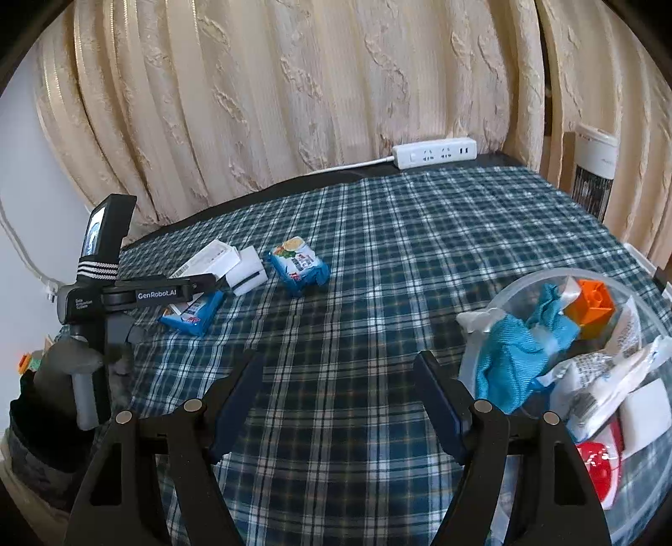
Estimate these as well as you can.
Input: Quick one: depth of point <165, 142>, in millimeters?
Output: I'd say 419 millimeters.
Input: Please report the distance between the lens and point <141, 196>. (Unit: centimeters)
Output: Close to 50.5 centimeters.
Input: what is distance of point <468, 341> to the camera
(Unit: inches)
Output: Its depth is about 5.8 inches.
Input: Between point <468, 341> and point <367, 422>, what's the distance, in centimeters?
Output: roughly 8.5 centimeters
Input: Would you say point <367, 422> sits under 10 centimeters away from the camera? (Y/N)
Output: N
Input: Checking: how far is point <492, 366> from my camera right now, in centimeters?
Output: It's roughly 12.2 centimeters from the lens.
